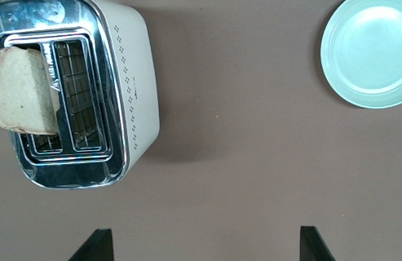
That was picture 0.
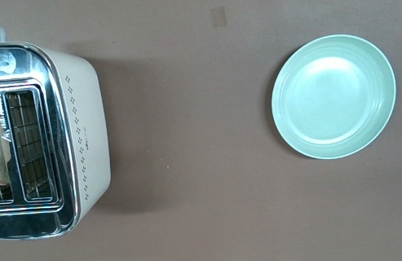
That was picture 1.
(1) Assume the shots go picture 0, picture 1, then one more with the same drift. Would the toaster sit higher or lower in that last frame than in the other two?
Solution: lower
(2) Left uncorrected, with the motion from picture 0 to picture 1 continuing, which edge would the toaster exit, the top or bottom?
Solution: bottom
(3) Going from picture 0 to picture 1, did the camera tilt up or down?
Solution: up
